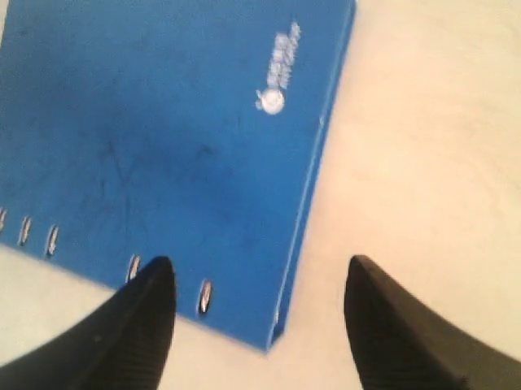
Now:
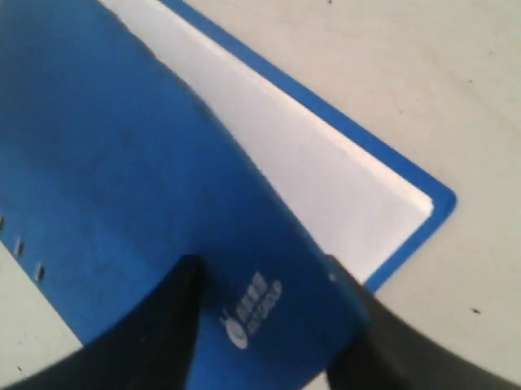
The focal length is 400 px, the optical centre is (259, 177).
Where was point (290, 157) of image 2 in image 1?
[356, 237]
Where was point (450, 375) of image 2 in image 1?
on the gripper
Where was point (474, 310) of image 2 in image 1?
out of view
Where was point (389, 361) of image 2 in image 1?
on the gripper
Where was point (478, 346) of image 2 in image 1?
out of view
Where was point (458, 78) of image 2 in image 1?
[517, 179]
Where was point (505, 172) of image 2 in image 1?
out of view
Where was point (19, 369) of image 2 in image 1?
out of view
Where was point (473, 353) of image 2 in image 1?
out of view
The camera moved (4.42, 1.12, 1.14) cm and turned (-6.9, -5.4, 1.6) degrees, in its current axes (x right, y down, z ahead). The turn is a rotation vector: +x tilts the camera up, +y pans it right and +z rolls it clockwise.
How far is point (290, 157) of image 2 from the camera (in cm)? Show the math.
Same point in image 1: (356, 237)
Lens distortion: small
With the camera's turn undone = (356, 237) rotated by (6.9, 5.4, -1.6) degrees = (397, 186)
Shift in x = 397 - 290 = 107 px
Pixels from centre = 397 - 259 = 138 px
Depth = (focal length × move right - pixels from centre × move ahead) / shift = (400 × 4.42 - 138 × 1.14) / 107 = (1768 - 157.32) / 107 = 1610.68 / 107 = 15.1 cm
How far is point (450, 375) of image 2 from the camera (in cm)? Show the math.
Same point in image 1: it moves with the camera, so can't triangulate
Depth by eye ≈ 6.1 cm
